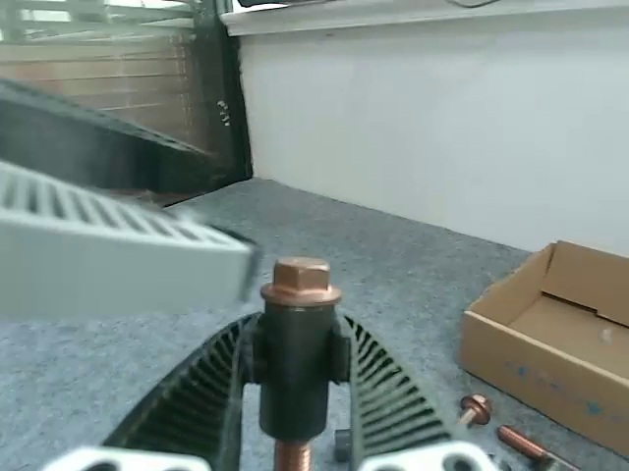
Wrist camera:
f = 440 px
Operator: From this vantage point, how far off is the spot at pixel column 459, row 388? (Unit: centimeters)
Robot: Approximately 32.0 cm.
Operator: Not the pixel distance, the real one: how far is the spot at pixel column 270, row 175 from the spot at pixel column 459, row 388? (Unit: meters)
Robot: Around 0.561 m, point to point.
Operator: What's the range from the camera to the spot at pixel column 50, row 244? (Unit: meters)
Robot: Maybe 0.091 m.
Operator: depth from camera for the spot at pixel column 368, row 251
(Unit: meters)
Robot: Its depth is about 0.527 m.
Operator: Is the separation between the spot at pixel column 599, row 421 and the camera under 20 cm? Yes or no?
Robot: No
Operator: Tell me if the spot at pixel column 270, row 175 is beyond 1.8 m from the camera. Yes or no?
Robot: No
